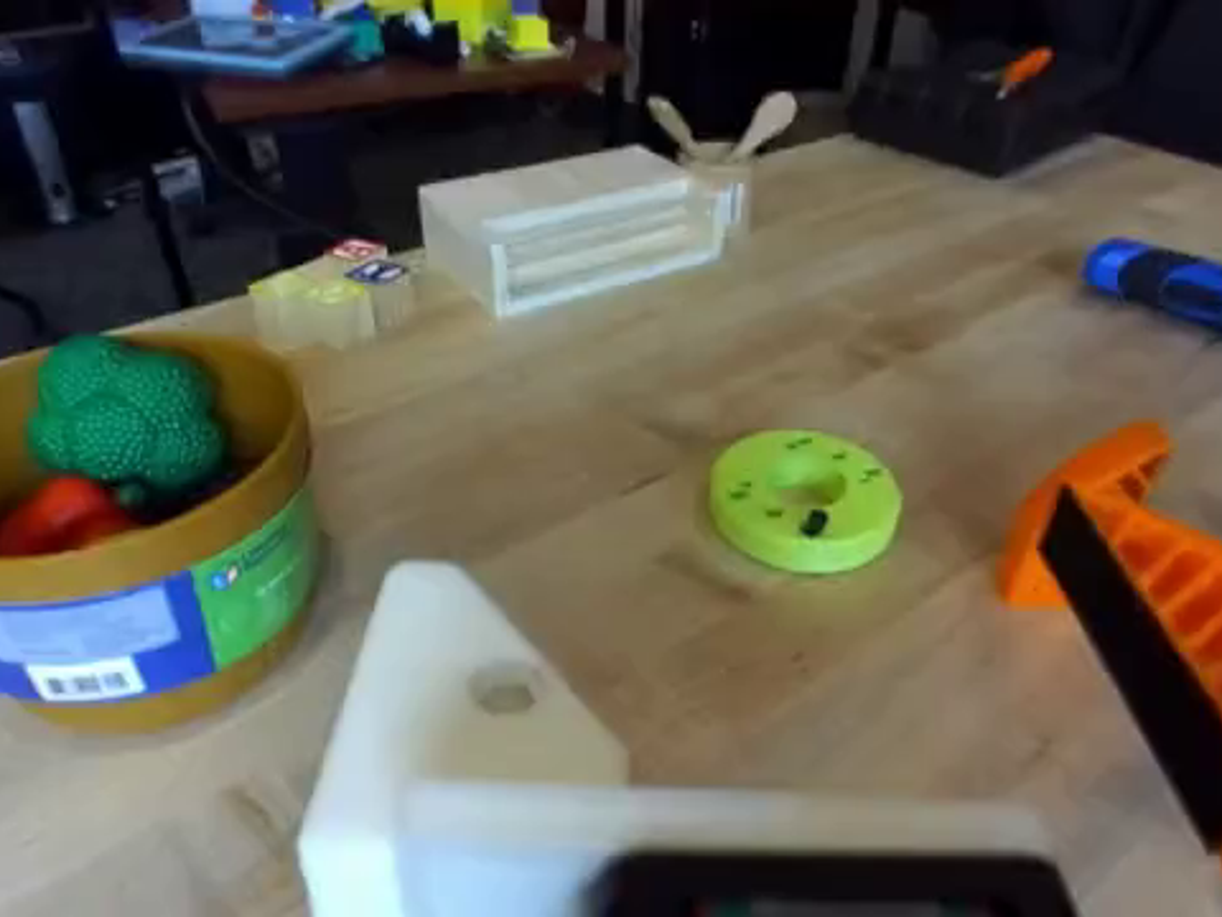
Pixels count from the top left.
Query: How wide is the green disc, for grasping purposes in cm?
Result: Roughly 8.9 centimetres.
Query: Which is farther from the spot the photo was taken from, the bucket at pixel (123, 632) or the green disc?
Result: The green disc.
